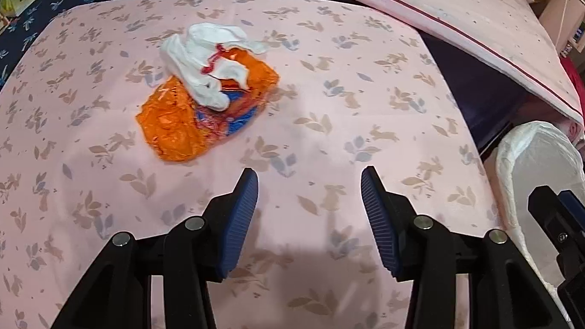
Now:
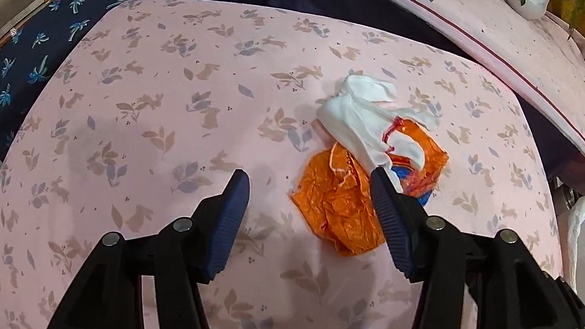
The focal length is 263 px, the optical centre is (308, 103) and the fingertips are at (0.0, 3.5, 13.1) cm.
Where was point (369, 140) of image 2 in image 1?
[190, 65]
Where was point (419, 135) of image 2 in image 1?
[250, 61]
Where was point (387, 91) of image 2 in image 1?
[233, 34]
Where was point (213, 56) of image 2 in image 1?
[110, 36]
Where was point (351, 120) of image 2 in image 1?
[176, 53]
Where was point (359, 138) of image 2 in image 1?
[178, 64]
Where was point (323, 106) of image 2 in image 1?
[161, 49]
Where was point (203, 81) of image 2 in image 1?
[100, 54]
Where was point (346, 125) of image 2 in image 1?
[172, 57]
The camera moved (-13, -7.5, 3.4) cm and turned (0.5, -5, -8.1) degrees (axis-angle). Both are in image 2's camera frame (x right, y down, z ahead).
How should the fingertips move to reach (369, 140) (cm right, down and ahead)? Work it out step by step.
In image 1: (190, 65)
Lens distortion: too large to triangulate
Depth by eye ≈ 19.2 cm
Right of the camera = (x - centre x) × depth / focal length = (369 - 308) × 19.2 / 263 = 4.5 cm
Down from the camera = (y - centre y) × depth / focal length = (140 - 103) × 19.2 / 263 = 2.7 cm
Offset = (right, down, depth) - fingertips = (4.5, 2.7, 19.2) - (0.0, 3.5, 13.1) = (4.5, -0.8, 6.1) cm
Would the fingertips close on that exact spot? no
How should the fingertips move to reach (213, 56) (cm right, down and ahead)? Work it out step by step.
In image 1: (110, 36)
Lens distortion: too large to triangulate
Depth by eye ≈ 26.7 cm
Right of the camera ≈ -10.2 cm
Down from the camera ≈ -5.1 cm
Offset = (right, down, depth) - fingertips = (-10.2, -5.1, 26.7) - (0.0, 3.5, 13.1) = (-10.2, -8.6, 13.6) cm
Would the fingertips close on that exact spot? no
